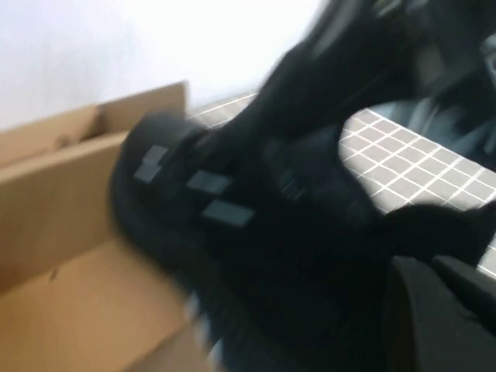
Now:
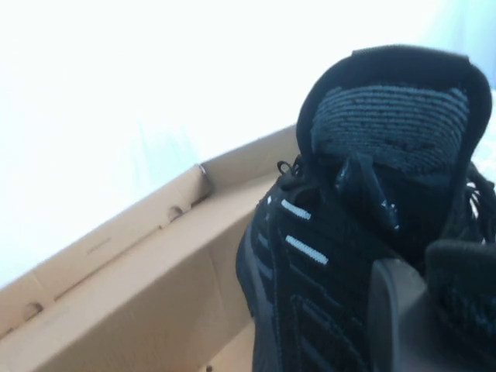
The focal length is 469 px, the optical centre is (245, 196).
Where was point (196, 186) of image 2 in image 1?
[90, 122]
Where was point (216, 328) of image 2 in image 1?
[74, 240]
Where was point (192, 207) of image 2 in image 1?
[80, 141]
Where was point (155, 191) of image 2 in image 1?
[48, 116]
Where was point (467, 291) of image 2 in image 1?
on the gripper
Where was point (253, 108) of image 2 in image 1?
[161, 66]
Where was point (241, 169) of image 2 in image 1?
[133, 114]
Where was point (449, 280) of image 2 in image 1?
on the gripper
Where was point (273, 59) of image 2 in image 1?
[188, 26]
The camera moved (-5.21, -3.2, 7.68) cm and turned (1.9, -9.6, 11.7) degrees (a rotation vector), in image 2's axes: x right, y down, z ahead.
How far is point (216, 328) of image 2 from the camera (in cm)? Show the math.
In image 1: (74, 240)
Lens distortion: small
Without the rotation = (74, 240) rotated by (-1.9, 9.6, -11.7) degrees = (171, 278)
Parallax in y = 278 − 328 = -50 px
Pixels from centre = 278 − 196 = 82 px
Depth = (focal length × move down − pixels from centre × move ahead) / parallax = (469 × (-3.2) − 82 × 7.68) / (-50) = (-1500.8 − 629.76) / (-50) = -2130.56 / (-50) = 42.6 cm
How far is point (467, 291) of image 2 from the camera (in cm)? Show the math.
In image 1: it moves with the camera, so can't triangulate
Estimated depth ≈ 9.3 cm
